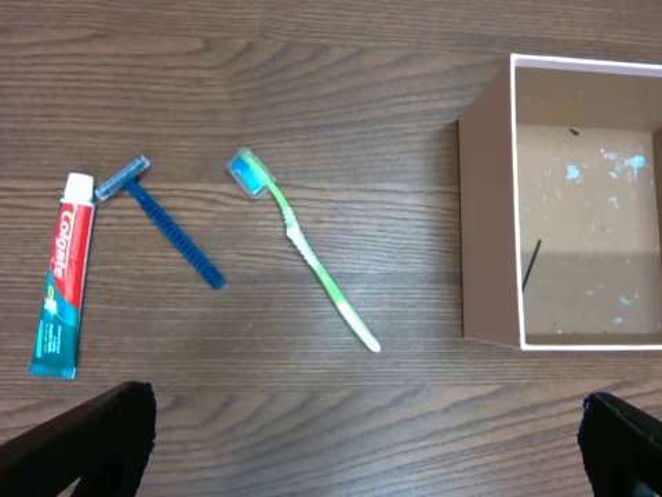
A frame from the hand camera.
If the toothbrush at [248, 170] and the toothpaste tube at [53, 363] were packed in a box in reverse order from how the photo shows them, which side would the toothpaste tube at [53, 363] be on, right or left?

right

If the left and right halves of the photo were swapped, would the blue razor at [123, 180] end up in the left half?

no

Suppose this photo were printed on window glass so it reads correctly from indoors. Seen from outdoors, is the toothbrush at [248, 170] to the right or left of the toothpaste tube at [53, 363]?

left

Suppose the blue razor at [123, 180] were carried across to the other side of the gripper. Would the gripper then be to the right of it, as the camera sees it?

no

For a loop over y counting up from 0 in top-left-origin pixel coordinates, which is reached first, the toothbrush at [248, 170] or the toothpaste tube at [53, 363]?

the toothbrush

